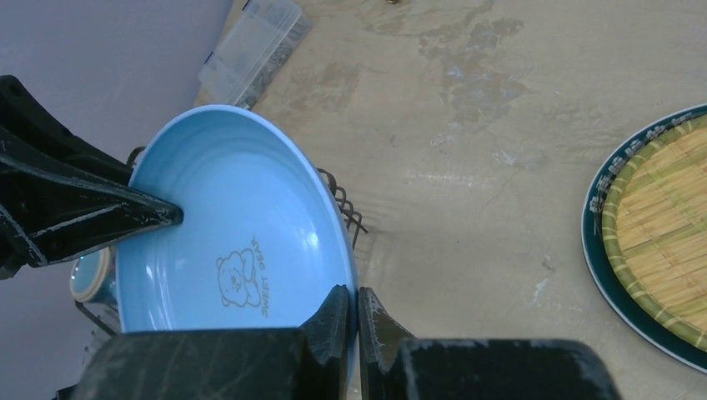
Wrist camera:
Prompt: Looking down the gripper's axis, how far ahead of the tips is the green-rimmed plate at [688, 354] in millimeters? A rough figure will do.
Response: about 23 millimeters

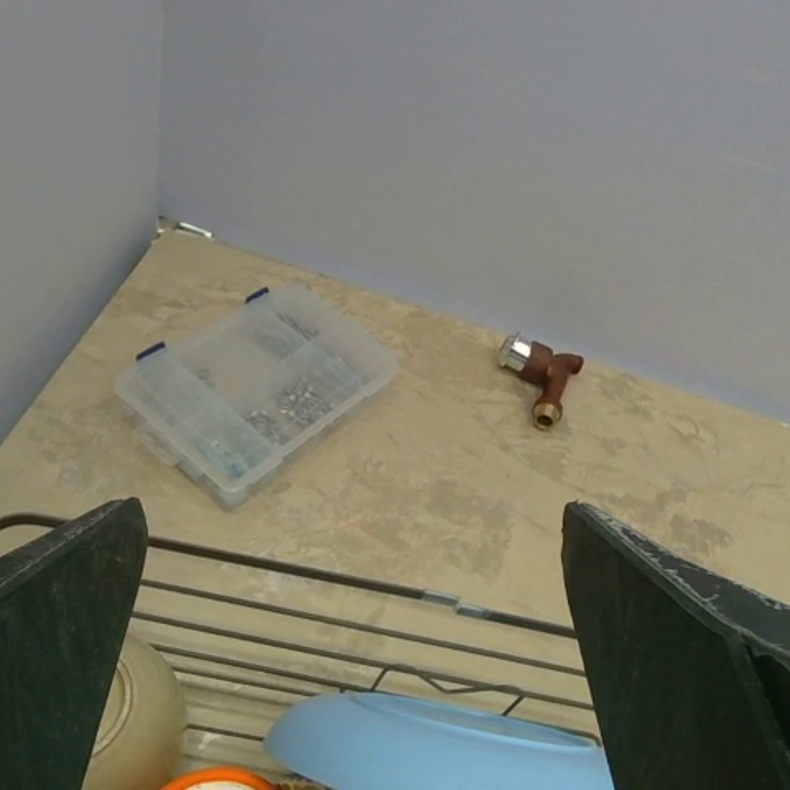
Prompt: Looking down the gripper's axis, how far ahead of the tips is the light blue plate at [359, 741] in millimeters? A rough figure will do.
Response: about 8 millimeters

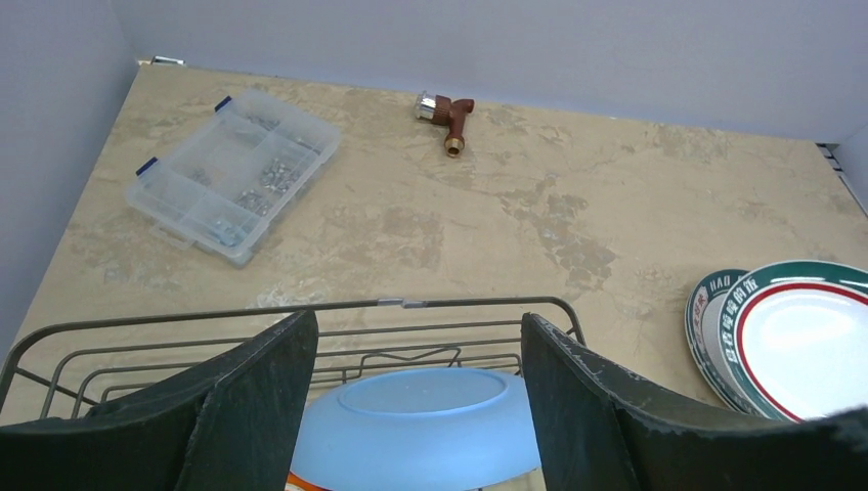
Prompt: Looking down the gripper's axis, how far ahead of the tips is the light blue plate at [426, 429] in millimeters? A rough figure will do.
Response: about 8 millimeters

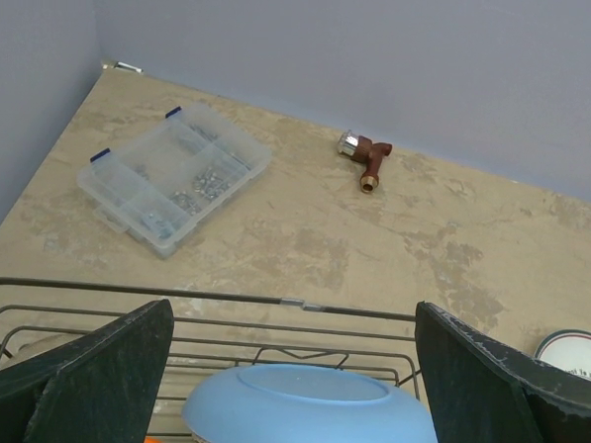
Prompt: Looking down the gripper's axis, how far ahead of the tips is the blue plate at [306, 417] in millimeters? A rough figure will do.
Response: about 13 millimeters

